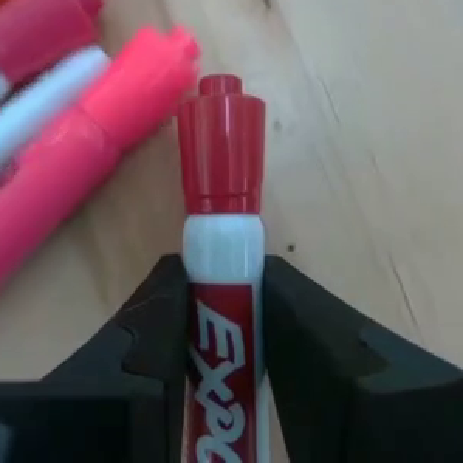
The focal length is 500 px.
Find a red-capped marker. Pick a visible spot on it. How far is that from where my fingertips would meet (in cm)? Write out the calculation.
Where the fingertips would meet: at (222, 272), depth ≈ 10.9 cm
Red-capped marker: at (222, 120), depth ≈ 9.7 cm
Forward = object depth − fingertip depth = 9.7 − 10.9 = -1.2 cm
Right of the fingertips ≈ -0.1 cm
Down from the fingertips ≈ -3.1 cm
Total distance = √(forward² + right² + down²) = √((-1.2)² + (-0.1)² + (-3.1)²) = 3.3 cm
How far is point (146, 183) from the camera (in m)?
0.123
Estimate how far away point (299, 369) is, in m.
0.076
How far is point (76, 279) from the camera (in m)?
0.122
